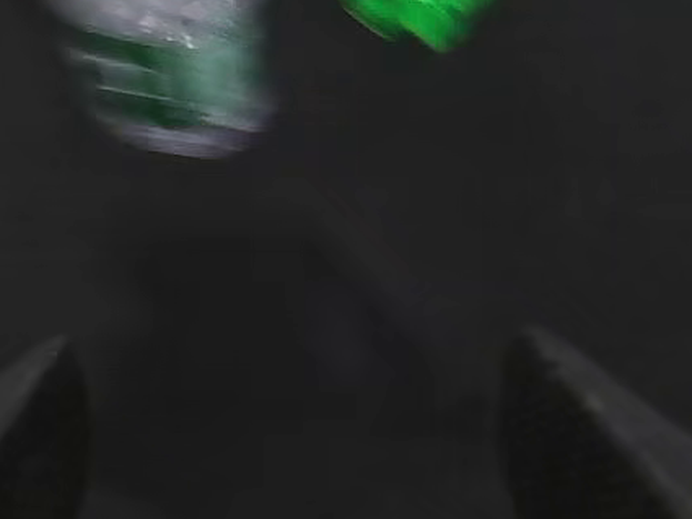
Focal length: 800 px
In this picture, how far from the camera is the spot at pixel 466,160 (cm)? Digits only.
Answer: 37.3
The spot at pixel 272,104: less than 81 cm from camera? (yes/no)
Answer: yes
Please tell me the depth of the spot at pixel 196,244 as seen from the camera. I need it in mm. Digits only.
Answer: 355
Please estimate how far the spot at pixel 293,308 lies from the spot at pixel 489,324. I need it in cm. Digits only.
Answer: 8.2
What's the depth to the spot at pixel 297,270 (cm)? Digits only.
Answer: 34.9
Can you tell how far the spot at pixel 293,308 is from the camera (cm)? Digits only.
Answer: 34.2
